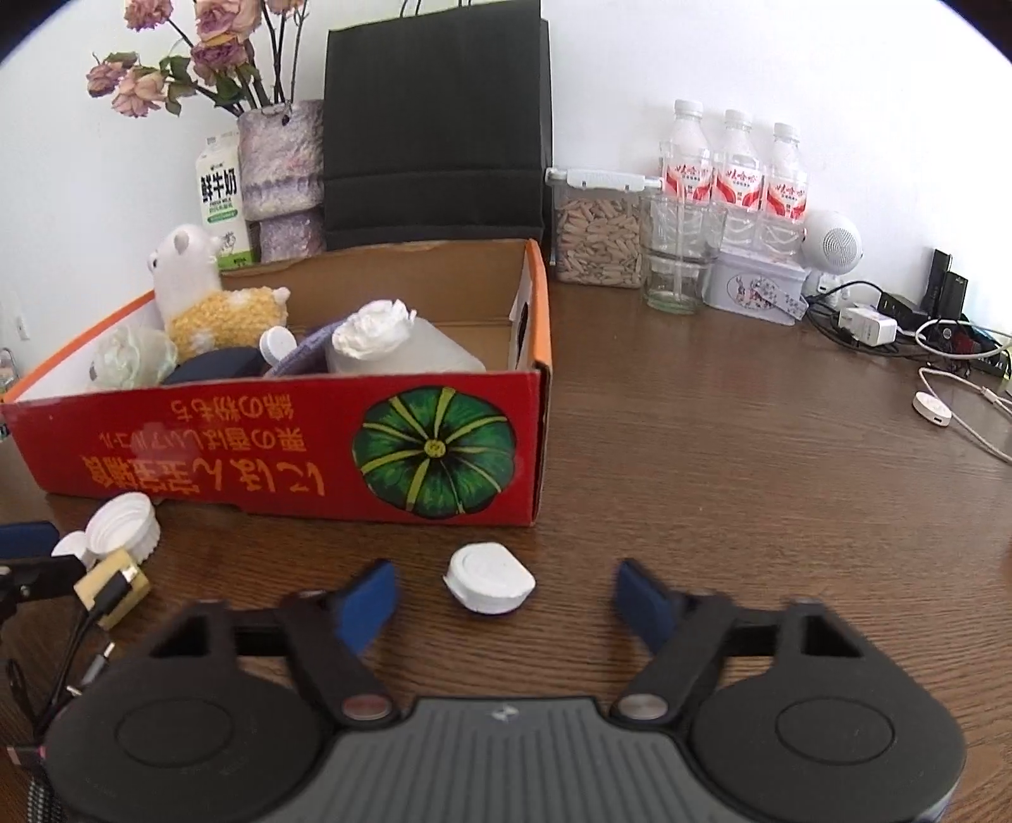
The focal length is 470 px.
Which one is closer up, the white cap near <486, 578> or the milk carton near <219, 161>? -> I'd say the white cap.
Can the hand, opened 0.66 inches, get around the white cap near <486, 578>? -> no
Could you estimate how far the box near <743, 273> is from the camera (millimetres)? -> I'd say 404 millimetres.
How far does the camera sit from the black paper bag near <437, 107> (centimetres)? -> Somewhere near 38.4 centimetres.
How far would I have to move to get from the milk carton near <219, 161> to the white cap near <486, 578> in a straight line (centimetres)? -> Around 64.9 centimetres, point to point.
